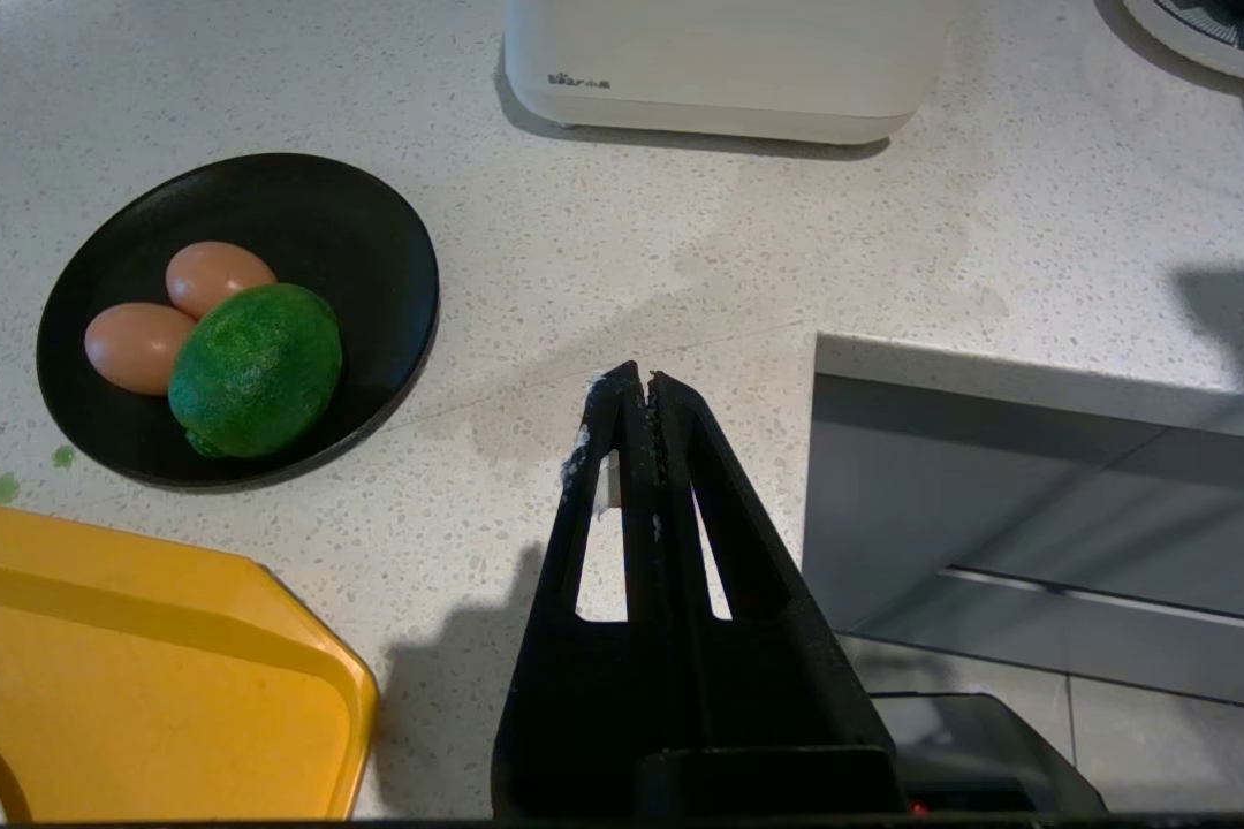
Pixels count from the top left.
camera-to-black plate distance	42 cm.
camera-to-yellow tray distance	33 cm.
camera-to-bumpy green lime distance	32 cm.
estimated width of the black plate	21 cm.
